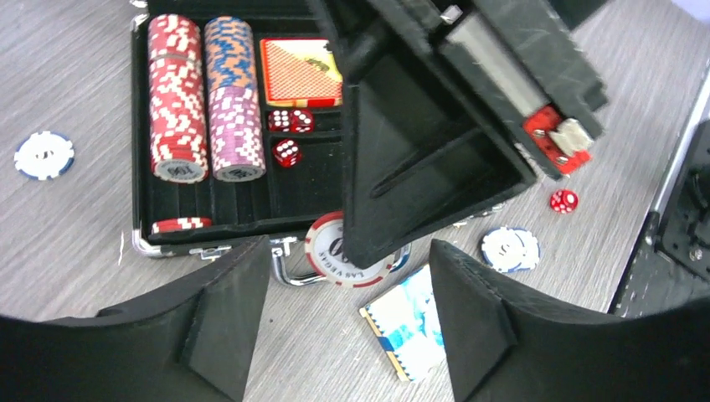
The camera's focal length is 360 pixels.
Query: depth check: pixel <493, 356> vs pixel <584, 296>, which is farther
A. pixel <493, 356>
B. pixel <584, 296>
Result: B. pixel <584, 296>
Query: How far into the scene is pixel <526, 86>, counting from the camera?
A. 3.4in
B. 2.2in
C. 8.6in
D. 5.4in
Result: A. 3.4in
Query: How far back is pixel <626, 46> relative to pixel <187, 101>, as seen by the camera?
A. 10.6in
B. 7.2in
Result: B. 7.2in
